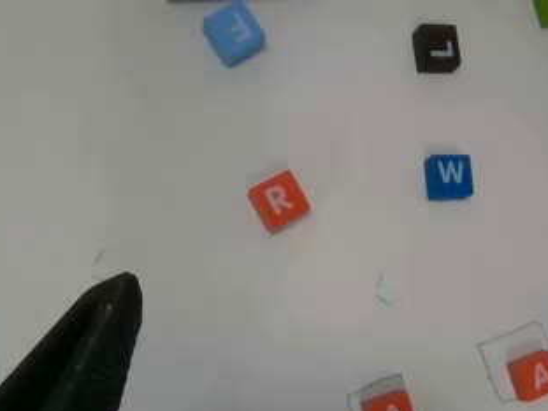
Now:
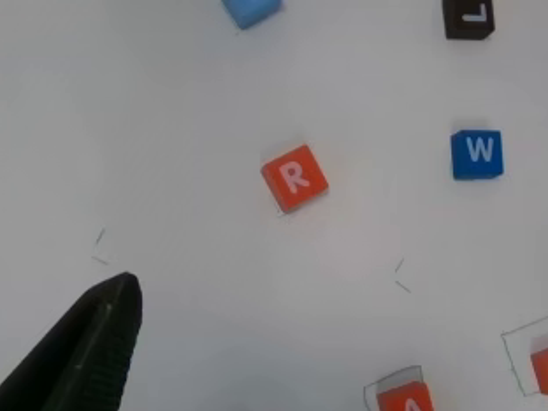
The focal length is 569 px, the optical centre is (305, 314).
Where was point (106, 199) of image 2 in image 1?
[104, 222]
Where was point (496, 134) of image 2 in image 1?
[465, 158]
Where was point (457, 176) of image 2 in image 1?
[431, 197]
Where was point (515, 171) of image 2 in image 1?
[484, 192]
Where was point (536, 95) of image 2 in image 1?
[502, 122]
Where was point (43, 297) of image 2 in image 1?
[45, 313]
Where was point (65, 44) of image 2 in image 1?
[67, 83]
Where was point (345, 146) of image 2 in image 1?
[325, 171]
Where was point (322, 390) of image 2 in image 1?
[308, 398]
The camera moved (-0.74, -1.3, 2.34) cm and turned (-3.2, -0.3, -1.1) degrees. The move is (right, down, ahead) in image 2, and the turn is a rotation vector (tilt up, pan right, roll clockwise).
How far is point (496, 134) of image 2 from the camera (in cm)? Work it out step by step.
In image 1: (465, 158)
Lens distortion: small
Corrected for the turn = (465, 158) rotated by (3.2, 0.3, 1.1) degrees = (474, 126)
Disparity in x = 474 - 496 = -22 px
Pixels from centre = 474 - 305 = 169 px
Depth = (focal length * move right - pixels from centre * move ahead) / disparity = (569 * (-0.74) - 169 * 2.34) / (-22) = (-421.06 - 395.46) / (-22) = -816.52 / (-22) = 37.1 cm
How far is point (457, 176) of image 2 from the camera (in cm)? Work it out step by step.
In image 1: (431, 197)
Lens distortion: small
Corrected for the turn = (431, 197) rotated by (3.2, 0.3, 1.1) degrees = (438, 166)
Disparity in x = 438 - 457 = -19 px
Pixels from centre = 438 - 305 = 133 px
Depth = (focal length * move right - pixels from centre * move ahead) / disparity = (569 * (-0.74) - 133 * 2.34) / (-19) = (-421.06 - 311.22) / (-19) = -732.28 / (-19) = 38.5 cm
